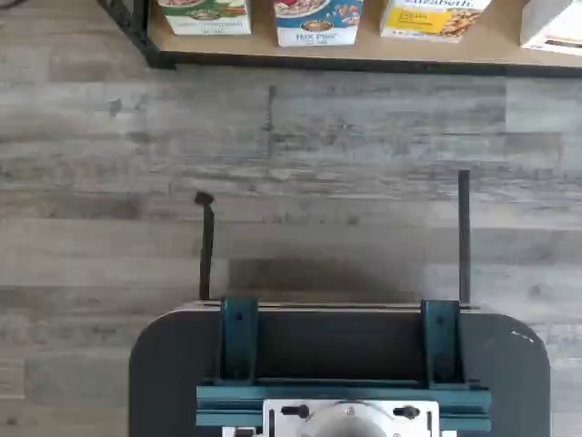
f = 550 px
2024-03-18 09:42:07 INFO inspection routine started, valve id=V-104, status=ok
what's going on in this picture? a dark gripper with teal brackets and a silver plate is seen from above over a wood-look floor, with a few food boxes on a shelf at the top.
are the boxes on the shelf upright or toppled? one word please upright
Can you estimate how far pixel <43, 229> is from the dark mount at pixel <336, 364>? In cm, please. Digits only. 63.5
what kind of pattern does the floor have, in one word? woodgrain
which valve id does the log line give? V-104
